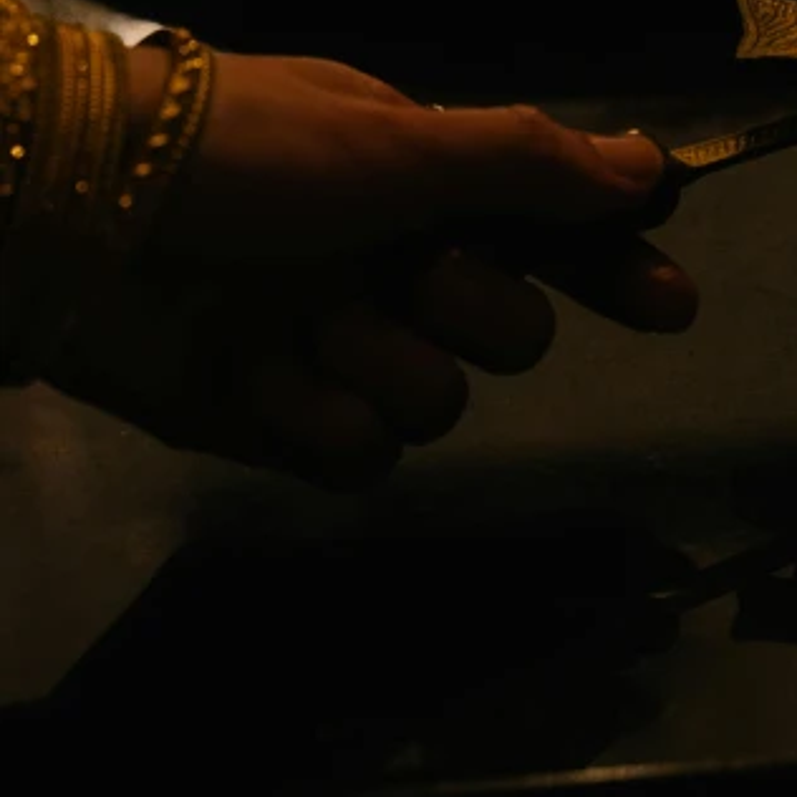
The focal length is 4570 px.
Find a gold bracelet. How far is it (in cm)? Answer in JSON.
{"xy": [167, 134], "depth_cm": 111.7}
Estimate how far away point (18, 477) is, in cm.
120.4
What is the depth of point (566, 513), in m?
1.181
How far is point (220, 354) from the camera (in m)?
1.137
